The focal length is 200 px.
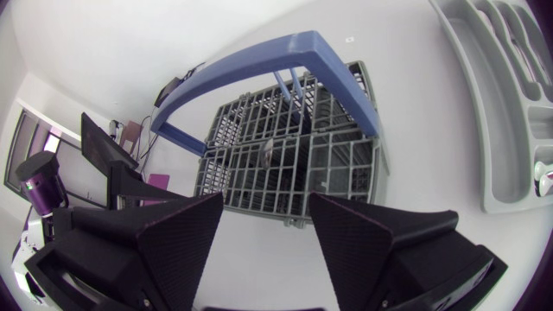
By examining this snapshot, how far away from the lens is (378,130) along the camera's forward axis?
0.13m

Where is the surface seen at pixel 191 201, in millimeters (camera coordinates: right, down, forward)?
(-34, 25, 80)

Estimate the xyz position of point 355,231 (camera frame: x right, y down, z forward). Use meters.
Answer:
(0.032, 0.032, 0.063)

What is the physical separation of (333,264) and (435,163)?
0.650 ft

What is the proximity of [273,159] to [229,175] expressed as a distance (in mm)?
60

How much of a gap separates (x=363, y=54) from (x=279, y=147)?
0.27m

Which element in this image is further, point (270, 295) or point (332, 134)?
point (270, 295)

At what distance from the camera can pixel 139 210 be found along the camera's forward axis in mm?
59

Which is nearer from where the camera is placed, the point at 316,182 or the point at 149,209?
the point at 149,209

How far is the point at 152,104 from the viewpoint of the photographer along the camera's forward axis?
1.38 meters

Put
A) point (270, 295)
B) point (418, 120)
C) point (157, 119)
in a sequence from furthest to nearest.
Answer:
point (270, 295) → point (418, 120) → point (157, 119)

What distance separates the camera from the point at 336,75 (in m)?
0.09

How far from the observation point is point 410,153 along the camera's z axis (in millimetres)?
201

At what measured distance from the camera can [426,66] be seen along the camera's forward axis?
21.6 centimetres

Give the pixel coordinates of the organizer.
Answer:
[497,130]

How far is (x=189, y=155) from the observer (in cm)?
56.1

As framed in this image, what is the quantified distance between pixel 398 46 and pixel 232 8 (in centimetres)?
57.6

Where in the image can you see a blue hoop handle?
[258, 70]

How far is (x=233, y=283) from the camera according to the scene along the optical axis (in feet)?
0.93
